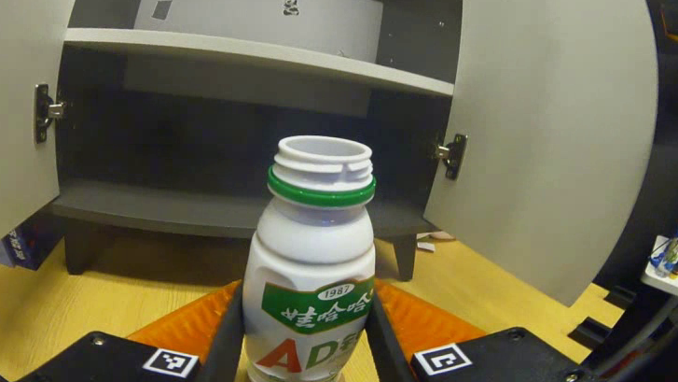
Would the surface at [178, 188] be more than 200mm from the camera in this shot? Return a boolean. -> True
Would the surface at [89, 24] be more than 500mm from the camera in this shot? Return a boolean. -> False
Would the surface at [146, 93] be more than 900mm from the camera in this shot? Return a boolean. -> False
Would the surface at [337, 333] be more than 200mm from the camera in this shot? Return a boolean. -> False
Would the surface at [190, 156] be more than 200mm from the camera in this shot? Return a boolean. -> True
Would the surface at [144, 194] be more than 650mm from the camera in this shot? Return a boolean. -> False
